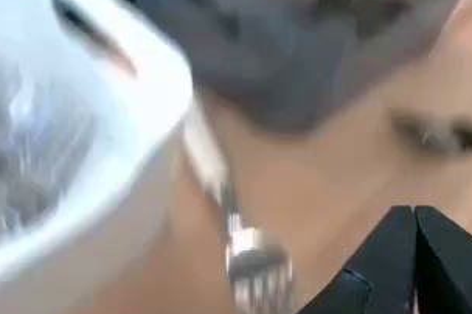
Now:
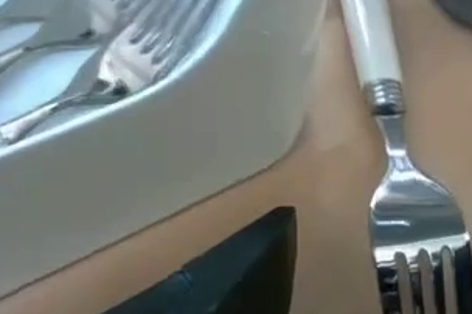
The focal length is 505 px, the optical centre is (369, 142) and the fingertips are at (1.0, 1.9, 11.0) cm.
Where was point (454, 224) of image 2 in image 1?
[278, 259]
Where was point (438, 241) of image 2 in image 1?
[272, 270]
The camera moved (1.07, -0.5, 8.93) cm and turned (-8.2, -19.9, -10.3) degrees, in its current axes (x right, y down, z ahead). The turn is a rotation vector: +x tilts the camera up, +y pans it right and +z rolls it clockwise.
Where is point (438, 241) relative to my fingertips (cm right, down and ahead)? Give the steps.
In image 1: (272, 270)
Lens distortion: small
Without the rotation = (272, 270) rotated by (8.2, 19.9, 10.3) degrees = (435, 191)
Shift in y = 191 − 241 = -50 px
Pixels from centre = 191 − 142 = 49 px
Depth = (focal length × move down − pixels from centre × move ahead) / shift = (505 × (-0.5) − 49 × 8.93) / (-50) = (-252.5 − 437.57) / (-50) = -690.07 / (-50) = 13.8 cm
Right of the camera = (x − centre x) × depth / focal length = (438 − 369) × 13.8 / 505 = 1.9 cm
Down from the camera = (y − centre y) × depth / focal length = (241 − 142) × 13.8 / 505 = 2.7 cm
Offset = (right, down, depth) − fingertips = (1.9, 2.7, 13.8) − (1.0, 1.9, 11.0) = (0.9, 0.8, 2.8) cm
Would closing now pinch that exact spot? no
